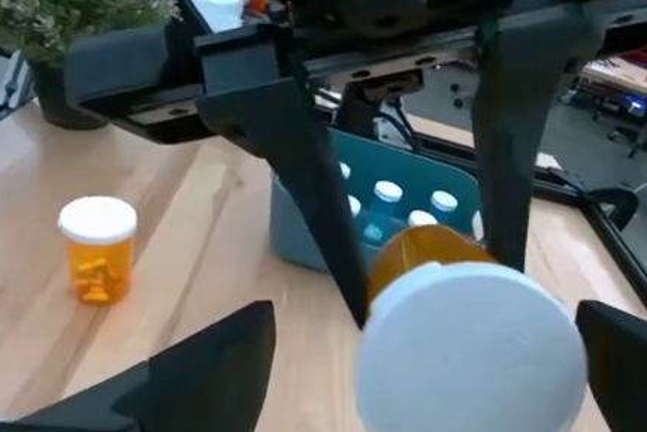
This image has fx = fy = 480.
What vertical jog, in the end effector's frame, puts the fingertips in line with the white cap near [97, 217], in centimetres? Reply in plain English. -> Move 4.4 centimetres down.
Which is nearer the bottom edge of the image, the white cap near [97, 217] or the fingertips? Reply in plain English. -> The fingertips are closer to the bottom edge than the white cap near [97, 217].
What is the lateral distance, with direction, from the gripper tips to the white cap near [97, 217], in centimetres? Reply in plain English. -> From here, 19.5 centimetres to the left.
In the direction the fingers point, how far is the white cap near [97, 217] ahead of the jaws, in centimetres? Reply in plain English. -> 20.4 centimetres.
